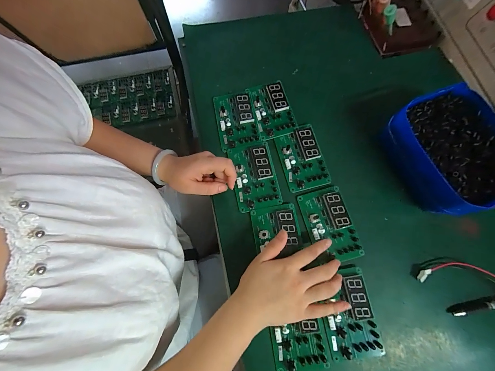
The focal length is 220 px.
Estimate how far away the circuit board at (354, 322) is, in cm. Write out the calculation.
Edges: (339, 268), (366, 358)
Actual size ≈ 14.1 cm
Apparent size = sqrt((366 - 339)^2 + (358 - 268)^2) = 94 px
Depth = focal length * actual size / apparent size = 220 * 14.1 / 94 = 33.0 cm
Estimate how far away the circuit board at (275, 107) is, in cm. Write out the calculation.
Edges: (265, 84), (280, 135)
Actual size ≈ 10.5 cm
Apparent size = sqrt((280 - 265)^2 + (135 - 84)^2) = 53 px
Depth = focal length * actual size / apparent size = 220 * 10.5 / 53 = 43.6 cm
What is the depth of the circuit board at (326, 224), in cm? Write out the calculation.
Edges: (316, 190), (343, 262)
Actual size ≈ 12.8 cm
Apparent size = sqrt((343 - 316)^2 + (262 - 190)^2) = 77 px
Depth = focal length * actual size / apparent size = 220 * 12.8 / 77 = 36.6 cm
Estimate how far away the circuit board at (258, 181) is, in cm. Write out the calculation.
Edges: (247, 145), (262, 208)
Actual size ≈ 11.5 cm
Apparent size = sqrt((262 - 247)^2 + (208 - 145)^2) = 65 px
Depth = focal length * actual size / apparent size = 220 * 11.5 / 65 = 38.9 cm
